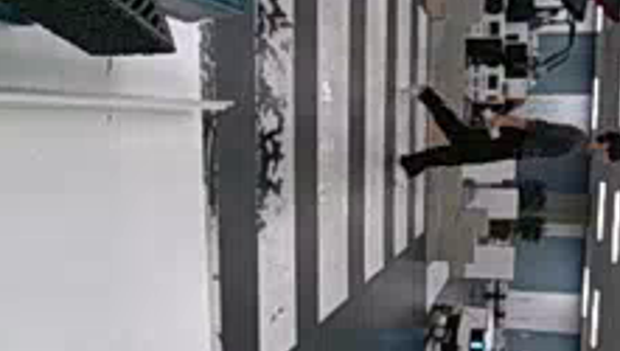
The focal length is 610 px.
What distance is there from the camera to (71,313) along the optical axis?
0.471 metres

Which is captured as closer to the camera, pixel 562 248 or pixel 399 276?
pixel 399 276

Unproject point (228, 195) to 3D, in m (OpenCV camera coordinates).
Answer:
(-0.293, 0.076, 2.314)

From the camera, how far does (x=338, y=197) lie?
3.550 m

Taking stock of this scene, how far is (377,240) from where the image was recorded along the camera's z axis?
4444mm

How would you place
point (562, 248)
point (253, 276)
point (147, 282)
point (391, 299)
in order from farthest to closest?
point (562, 248)
point (391, 299)
point (253, 276)
point (147, 282)

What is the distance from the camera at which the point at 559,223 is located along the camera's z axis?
557.36 inches

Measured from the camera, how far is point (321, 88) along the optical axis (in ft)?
10.620

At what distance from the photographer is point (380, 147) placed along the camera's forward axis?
14.767ft

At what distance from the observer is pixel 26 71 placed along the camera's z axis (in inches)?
17.15

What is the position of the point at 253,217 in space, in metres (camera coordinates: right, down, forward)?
(-0.219, 0.174, 2.519)

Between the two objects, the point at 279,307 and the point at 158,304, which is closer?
the point at 158,304

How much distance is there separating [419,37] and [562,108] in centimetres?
851.3

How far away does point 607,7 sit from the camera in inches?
229.84

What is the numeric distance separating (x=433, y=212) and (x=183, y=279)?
6252mm

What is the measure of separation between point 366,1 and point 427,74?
8.148 ft

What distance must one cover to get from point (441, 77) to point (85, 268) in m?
6.719

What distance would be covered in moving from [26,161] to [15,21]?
0.297 ft

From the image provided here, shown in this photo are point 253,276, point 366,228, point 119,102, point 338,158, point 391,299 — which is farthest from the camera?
point 391,299

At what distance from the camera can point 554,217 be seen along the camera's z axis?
14.216 m

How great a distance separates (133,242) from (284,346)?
2413mm

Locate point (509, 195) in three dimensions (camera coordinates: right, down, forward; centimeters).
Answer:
(406.2, 39.5, 1201.1)

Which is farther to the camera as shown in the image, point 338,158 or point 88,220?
point 338,158
